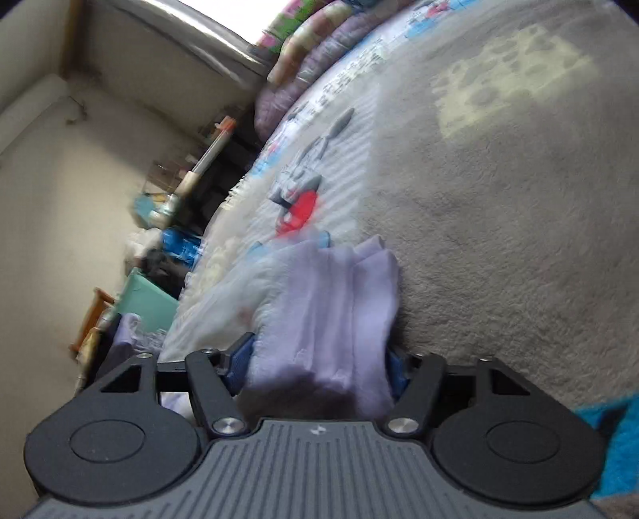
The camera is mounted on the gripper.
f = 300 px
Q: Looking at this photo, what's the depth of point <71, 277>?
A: 1.331 meters
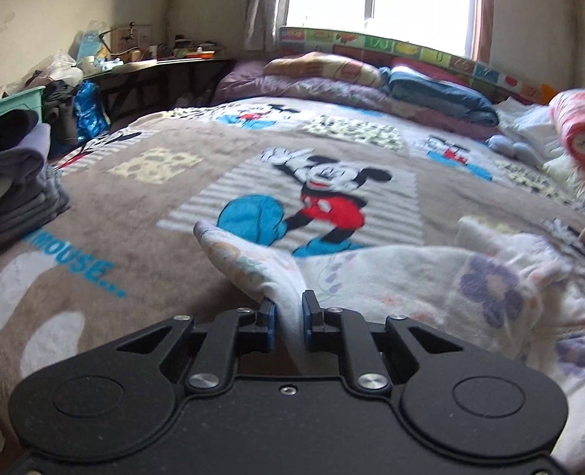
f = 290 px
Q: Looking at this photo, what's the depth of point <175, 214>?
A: 0.324 meters
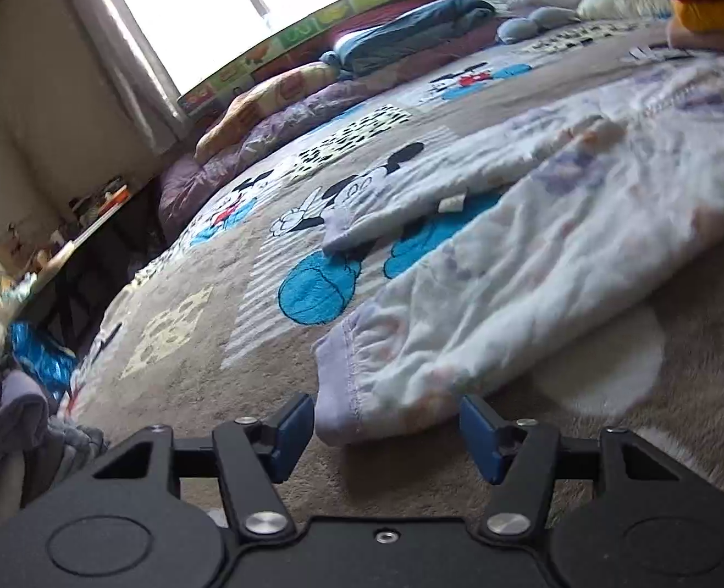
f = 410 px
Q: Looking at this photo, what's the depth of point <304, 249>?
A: 0.448 meters
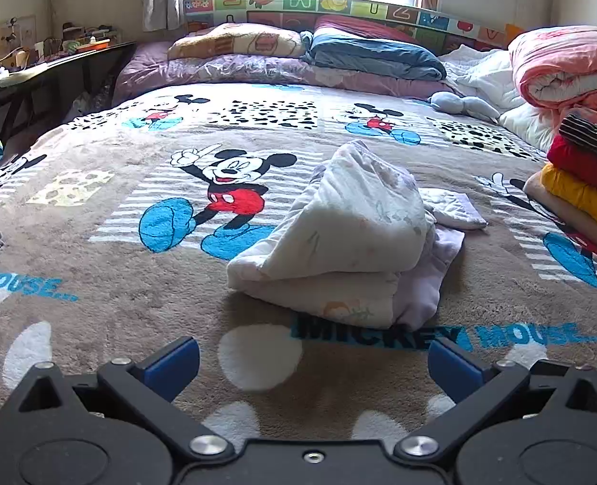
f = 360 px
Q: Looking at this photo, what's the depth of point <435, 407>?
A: 0.255 meters
